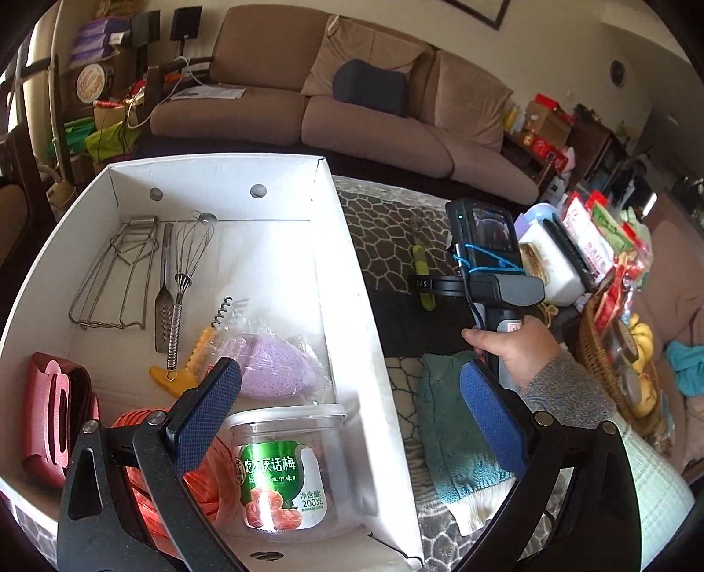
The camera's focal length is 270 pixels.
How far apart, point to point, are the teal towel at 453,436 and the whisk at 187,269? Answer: about 0.350 meters
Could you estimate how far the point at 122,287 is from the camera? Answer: about 0.241 meters
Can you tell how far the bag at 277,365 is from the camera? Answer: about 0.226 meters
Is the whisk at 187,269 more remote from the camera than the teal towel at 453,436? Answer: yes
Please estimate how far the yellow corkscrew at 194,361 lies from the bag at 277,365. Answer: about 0.081 meters
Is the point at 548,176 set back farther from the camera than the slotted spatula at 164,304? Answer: yes
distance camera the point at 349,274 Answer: about 0.204 meters
